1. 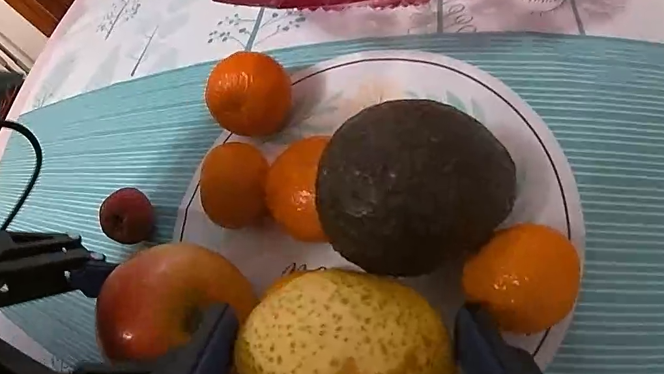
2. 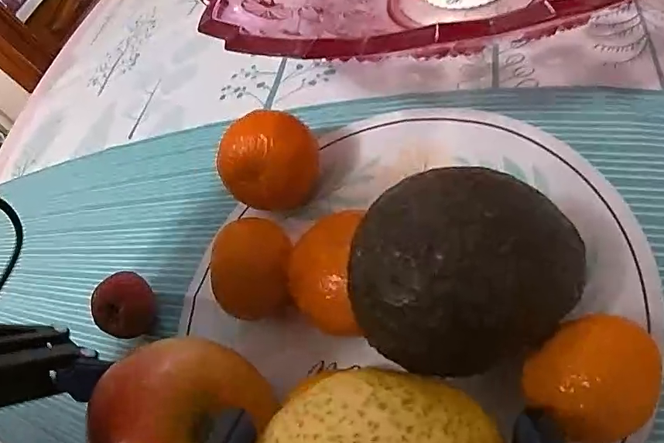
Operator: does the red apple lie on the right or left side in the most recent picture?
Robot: Left
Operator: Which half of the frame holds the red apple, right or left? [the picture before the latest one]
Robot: Left
